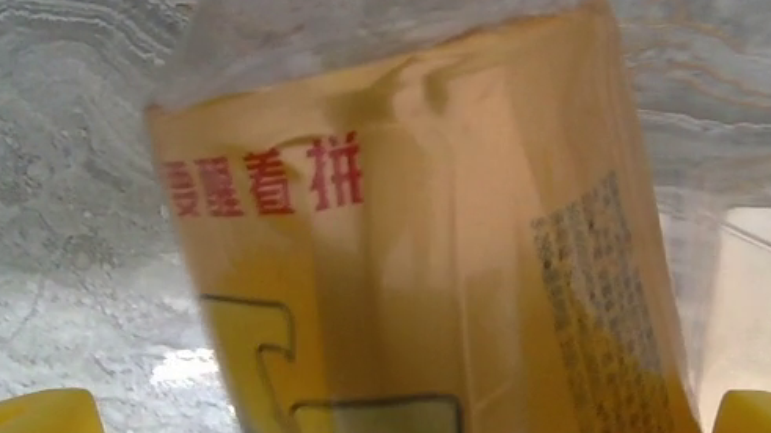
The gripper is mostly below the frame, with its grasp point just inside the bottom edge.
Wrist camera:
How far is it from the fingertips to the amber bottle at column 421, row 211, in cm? Approximately 5 cm.
